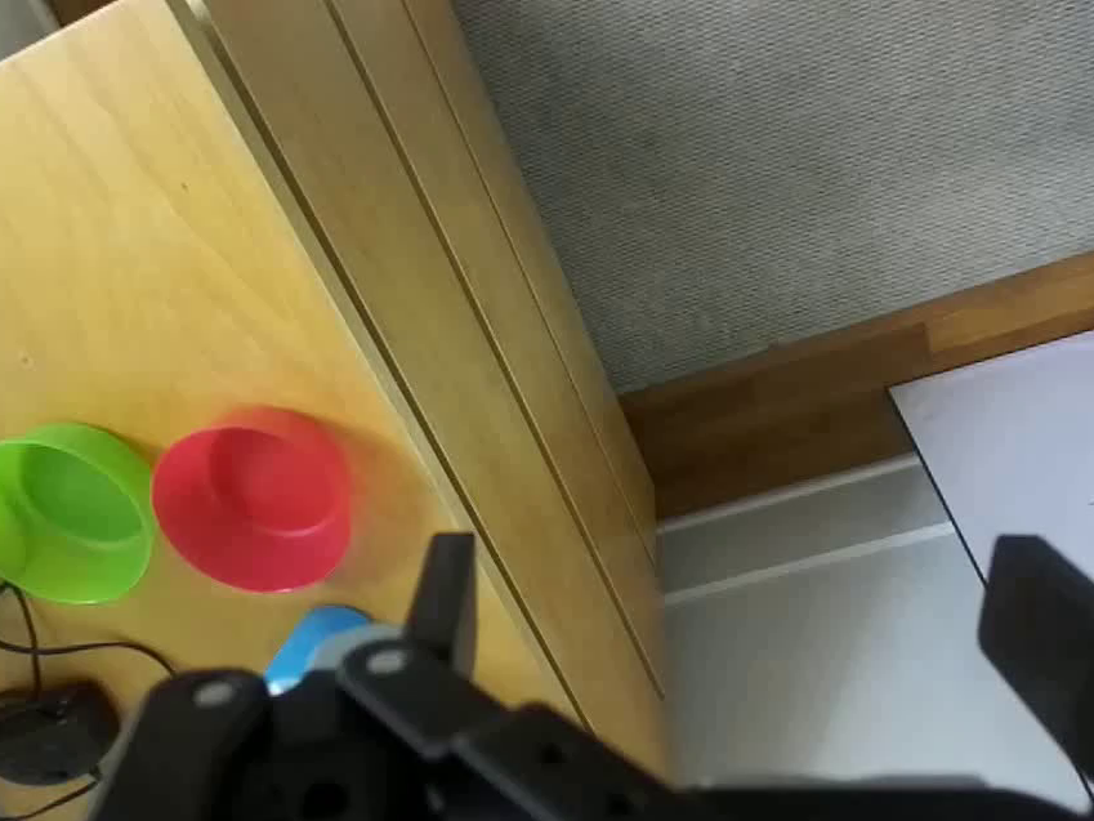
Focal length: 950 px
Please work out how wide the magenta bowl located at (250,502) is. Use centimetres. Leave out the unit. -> 11.7
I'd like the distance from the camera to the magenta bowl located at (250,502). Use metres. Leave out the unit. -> 0.604
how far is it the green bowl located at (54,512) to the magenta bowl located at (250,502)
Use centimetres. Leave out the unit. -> 13.3
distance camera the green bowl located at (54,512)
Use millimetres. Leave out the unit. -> 618
